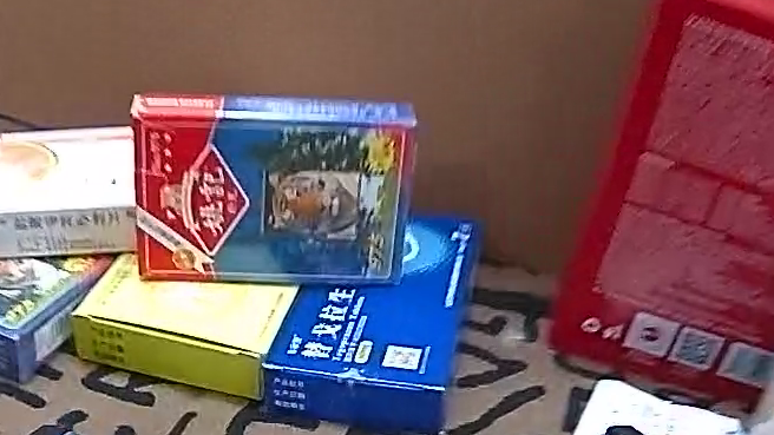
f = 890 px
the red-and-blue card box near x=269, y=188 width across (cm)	6.3
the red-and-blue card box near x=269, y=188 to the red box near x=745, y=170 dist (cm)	15.2
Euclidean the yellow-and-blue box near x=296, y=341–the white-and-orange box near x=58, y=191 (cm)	10.5
